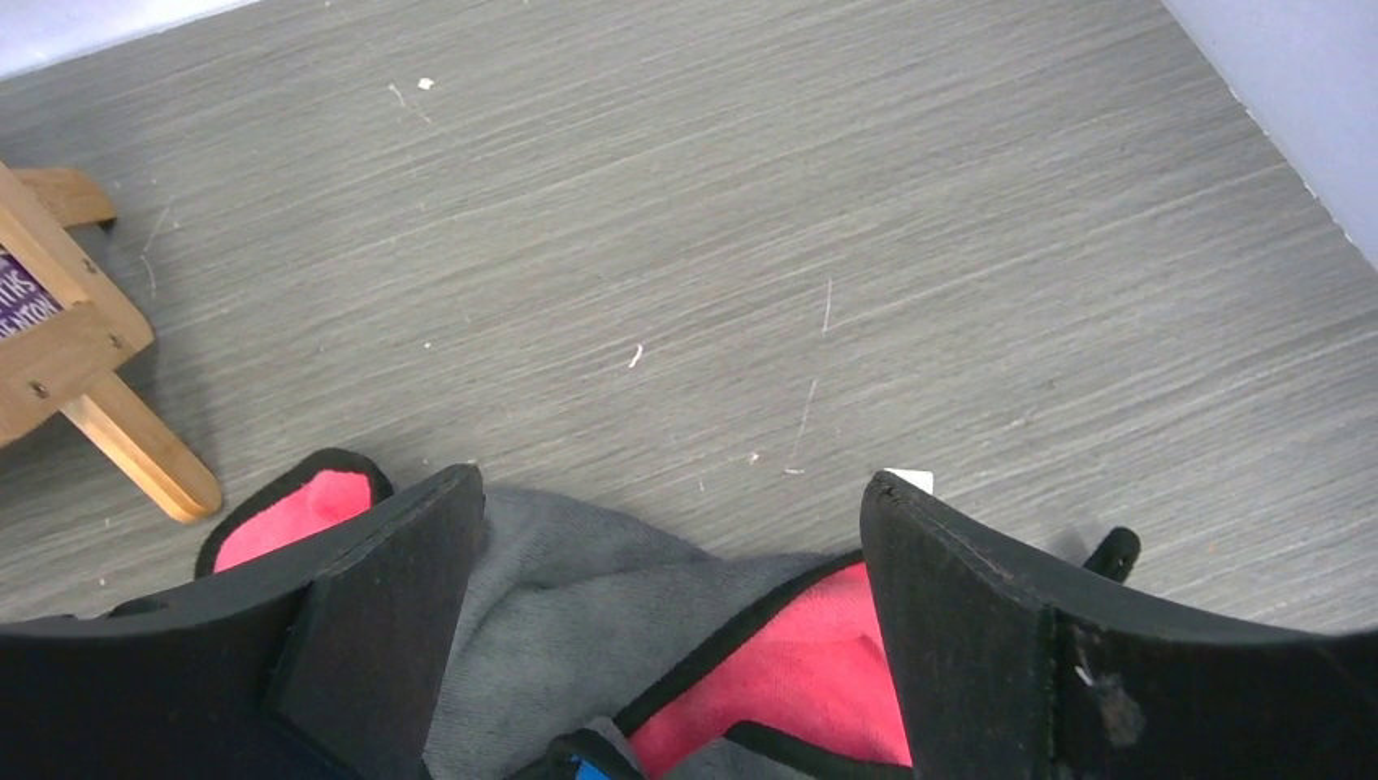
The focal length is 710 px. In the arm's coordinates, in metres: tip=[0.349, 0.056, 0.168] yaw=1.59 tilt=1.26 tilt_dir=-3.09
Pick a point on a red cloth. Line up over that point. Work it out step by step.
Red cloth: pixel (801, 681)
Going straight down, the gripper lands at: (705, 573)
Offset right in the picture ≈ 0.035 m
Offset up in the picture ≈ -0.039 m
Picture right, in the arm's axes = (cos(yaw), sin(yaw)) = (cos(1.59), sin(1.59)) = (-0.019, 1.000)
Picture up, in the arm's axes = (-sin(yaw), cos(yaw)) = (-1.000, -0.019)
Move = offset right * picture right + offset up * picture up = 0.035 * (-0.019, 1.000) + (-0.039) * (-1.000, -0.019) = (0.038, 0.036) m
Target = tip + move = (0.349, 0.056) + (0.038, 0.036) = (0.387, 0.092) m
Length of the move = sqrt(0.038^2 + 0.036^2) = 0.052 m
Lined up before the move (within 0.02 m)? 0.052 >= 0.02, so no
